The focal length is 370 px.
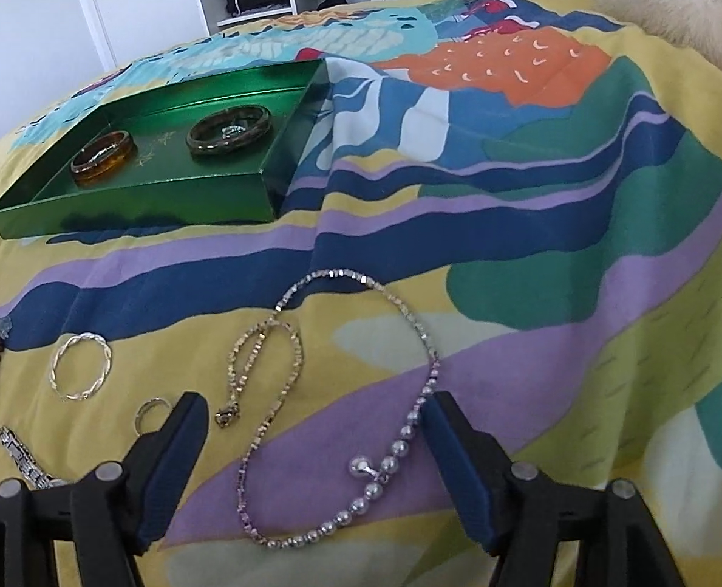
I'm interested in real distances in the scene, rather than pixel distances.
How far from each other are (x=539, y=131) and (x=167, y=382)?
25.4 cm

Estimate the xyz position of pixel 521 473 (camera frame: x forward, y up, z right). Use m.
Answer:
(0.072, -0.040, 0.038)

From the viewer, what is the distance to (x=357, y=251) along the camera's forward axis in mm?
169

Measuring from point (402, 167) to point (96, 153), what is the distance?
324 millimetres

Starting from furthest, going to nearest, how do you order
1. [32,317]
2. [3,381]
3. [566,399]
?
1. [32,317]
2. [3,381]
3. [566,399]

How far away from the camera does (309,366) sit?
0.137m

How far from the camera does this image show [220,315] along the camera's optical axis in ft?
0.525

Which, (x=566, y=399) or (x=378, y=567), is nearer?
(x=378, y=567)

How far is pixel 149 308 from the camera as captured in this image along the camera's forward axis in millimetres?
167

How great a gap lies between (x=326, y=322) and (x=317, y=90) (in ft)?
0.729

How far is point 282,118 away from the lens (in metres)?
0.296

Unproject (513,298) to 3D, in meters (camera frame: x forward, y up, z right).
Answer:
(0.143, -0.002, 0.062)

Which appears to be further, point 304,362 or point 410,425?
point 304,362

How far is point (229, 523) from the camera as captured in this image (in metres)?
0.099

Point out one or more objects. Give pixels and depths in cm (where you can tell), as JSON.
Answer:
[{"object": "green tray", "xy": [152, 195], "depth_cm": 19.4}, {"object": "furry cushion", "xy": [698, 13]}, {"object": "short chain", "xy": [299, 358]}, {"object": "amber bangle", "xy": [103, 158]}, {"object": "dark bangle", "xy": [229, 131]}, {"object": "pearl necklace", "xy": [351, 402]}]

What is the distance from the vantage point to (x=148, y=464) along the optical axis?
69 millimetres

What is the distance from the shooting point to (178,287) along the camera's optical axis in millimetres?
173

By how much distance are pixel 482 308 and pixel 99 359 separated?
0.586 ft
